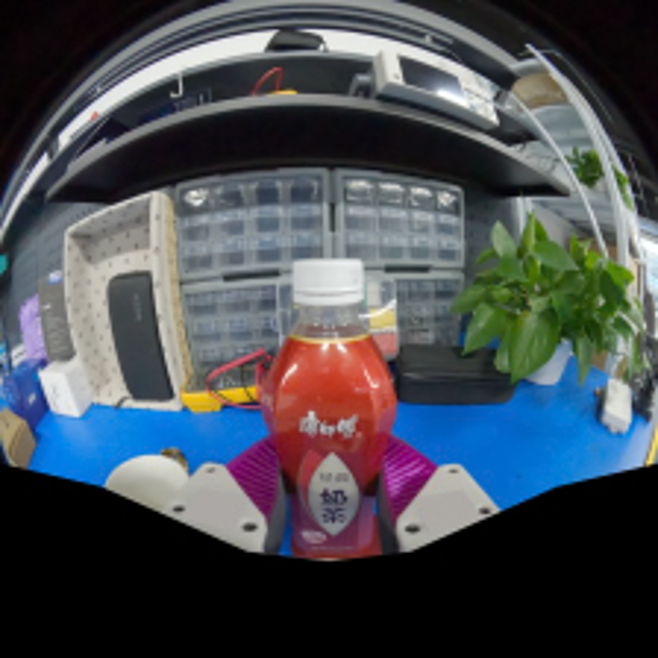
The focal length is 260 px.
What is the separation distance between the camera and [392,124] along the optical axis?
0.29 m

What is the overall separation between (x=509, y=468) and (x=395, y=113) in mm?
485

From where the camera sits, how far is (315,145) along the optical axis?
1.313 feet

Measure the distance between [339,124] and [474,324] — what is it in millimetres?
368

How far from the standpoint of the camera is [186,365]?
1.299ft

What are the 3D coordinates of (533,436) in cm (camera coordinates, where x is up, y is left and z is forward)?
(-15.5, -28.9, 25.0)

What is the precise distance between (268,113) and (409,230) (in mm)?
325

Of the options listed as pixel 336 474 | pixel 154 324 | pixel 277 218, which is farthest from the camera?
pixel 277 218

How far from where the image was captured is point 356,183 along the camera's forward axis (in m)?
0.40

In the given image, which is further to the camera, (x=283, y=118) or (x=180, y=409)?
(x=180, y=409)

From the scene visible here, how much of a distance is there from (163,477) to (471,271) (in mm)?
807

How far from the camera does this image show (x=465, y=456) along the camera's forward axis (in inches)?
9.96

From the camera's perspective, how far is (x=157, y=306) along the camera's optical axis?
1.022ft

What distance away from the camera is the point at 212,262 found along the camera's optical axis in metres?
0.40

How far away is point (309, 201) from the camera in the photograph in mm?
400

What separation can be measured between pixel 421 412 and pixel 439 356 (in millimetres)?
94

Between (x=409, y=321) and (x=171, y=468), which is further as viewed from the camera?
(x=409, y=321)

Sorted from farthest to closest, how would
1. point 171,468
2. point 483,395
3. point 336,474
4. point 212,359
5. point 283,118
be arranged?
point 212,359 > point 483,395 > point 283,118 > point 171,468 > point 336,474

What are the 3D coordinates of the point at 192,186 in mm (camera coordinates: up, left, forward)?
(246, 241, 348)

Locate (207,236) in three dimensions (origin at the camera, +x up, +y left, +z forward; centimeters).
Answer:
(15.6, 21.1, 38.3)

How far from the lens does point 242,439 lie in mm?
309

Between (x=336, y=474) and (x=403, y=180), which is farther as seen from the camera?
(x=403, y=180)

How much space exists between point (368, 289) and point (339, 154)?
31.1 cm
